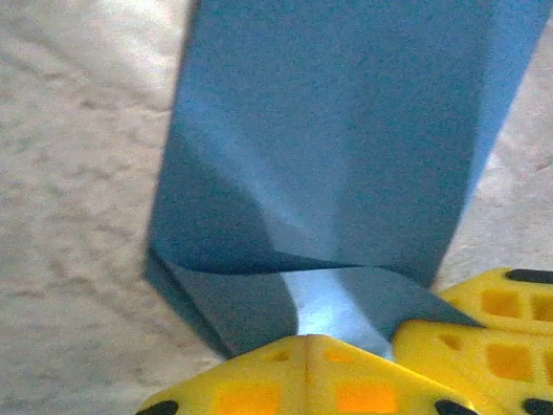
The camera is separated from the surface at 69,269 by 2.3 in.
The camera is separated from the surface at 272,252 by 3.2 in.
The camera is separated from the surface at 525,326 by 4.2 in.
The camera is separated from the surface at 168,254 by 2.7 in.
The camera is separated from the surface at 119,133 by 2.2 in.
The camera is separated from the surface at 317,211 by 3.4 in.
